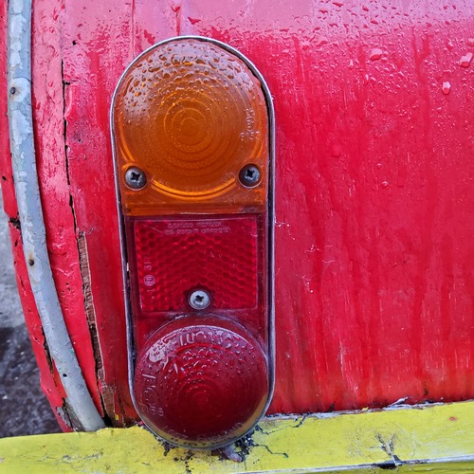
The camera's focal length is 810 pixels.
1. So how long's the tail light assembly?
166 millimeters
2. the rectangular red lens at [196, 262] how wide
50 millimeters
3. Give your best guess for how wide the amber lens at [190, 126] is.
63 millimeters
4. the round red lens at [201, 381], width
55 millimeters
5. i wonder if the tail light assembly is wider than 96 millimeters
no
